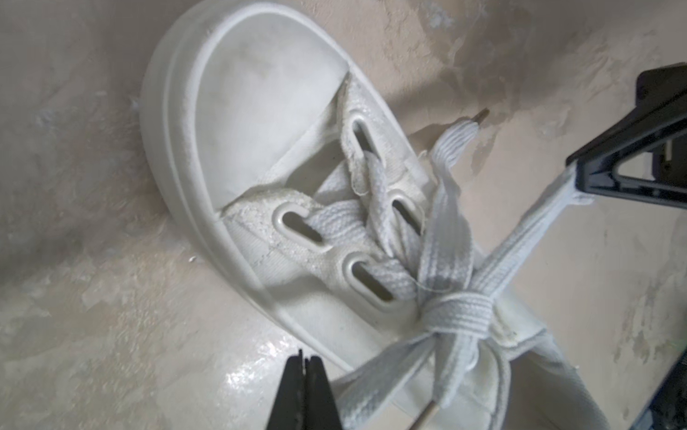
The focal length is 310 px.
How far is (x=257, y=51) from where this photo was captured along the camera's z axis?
9.6cm

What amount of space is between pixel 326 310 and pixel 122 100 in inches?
4.50

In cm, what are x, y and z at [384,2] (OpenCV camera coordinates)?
(2.2, -11.1, 17.2)

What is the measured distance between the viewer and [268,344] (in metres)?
0.16

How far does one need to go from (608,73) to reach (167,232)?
37.0 centimetres

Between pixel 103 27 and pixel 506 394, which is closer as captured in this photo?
pixel 103 27

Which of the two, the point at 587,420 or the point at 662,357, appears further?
the point at 662,357

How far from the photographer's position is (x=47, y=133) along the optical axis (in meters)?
0.10

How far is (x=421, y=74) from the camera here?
0.19 metres

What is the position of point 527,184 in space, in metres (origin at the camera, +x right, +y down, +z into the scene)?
(0.139, -0.023, 0.258)

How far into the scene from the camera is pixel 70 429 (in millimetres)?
123

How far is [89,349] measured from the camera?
12.2 cm

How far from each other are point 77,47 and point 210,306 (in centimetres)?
11.5

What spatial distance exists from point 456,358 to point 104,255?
0.14 m

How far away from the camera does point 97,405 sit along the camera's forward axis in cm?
12.6

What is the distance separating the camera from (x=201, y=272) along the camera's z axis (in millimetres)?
141

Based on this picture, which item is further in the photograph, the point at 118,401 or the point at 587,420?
the point at 587,420
